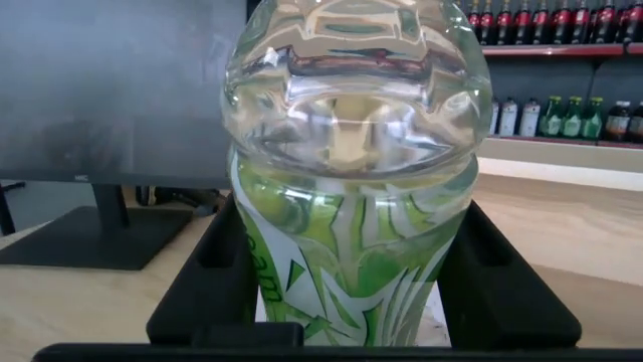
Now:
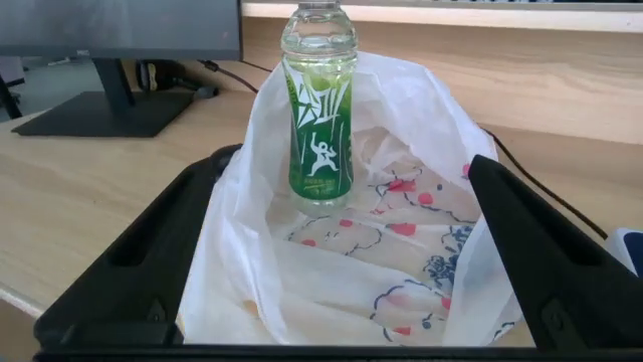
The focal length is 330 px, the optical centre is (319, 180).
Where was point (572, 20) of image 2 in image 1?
[594, 175]
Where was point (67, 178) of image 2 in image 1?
[28, 332]
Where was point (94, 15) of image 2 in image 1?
[99, 142]
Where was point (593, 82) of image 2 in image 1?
[618, 224]
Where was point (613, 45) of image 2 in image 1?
[634, 190]
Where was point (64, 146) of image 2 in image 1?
[39, 280]
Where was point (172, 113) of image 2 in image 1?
[166, 238]
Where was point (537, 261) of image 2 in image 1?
on the gripper
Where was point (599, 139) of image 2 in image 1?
[636, 283]
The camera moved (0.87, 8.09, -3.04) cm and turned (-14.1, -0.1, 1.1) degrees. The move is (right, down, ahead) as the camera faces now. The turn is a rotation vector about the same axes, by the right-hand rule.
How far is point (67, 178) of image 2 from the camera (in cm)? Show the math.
In image 1: (28, 332)
Lens distortion: small
With the camera's turn undone = (28, 332) rotated by (14.1, 0.1, -1.1) degrees = (54, 247)
Shift in y = 247 - 178 = 69 px
Pixels from centre = 247 - 180 = 67 px
Depth = (focal length · move down - pixels from centre · move ahead) / shift = (330 · 8.09 - 67 · (-3.04)) / 69 = (2669.7 - (-203.68)) / 69 = 2873.38 / 69 = 41.6 cm
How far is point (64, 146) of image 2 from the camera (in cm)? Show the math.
In image 1: (39, 280)
Lens distortion: small
With the camera's turn undone = (39, 280) rotated by (14.1, 0.1, -1.1) degrees = (53, 201)
Shift in y = 201 - 146 = 55 px
Pixels from centre = 201 - 180 = 21 px
Depth = (focal length · move down - pixels from centre · move ahead) / shift = (330 · 8.09 - 21 · (-3.04)) / 55 = (2669.7 - (-63.84)) / 55 = 2733.54 / 55 = 49.7 cm
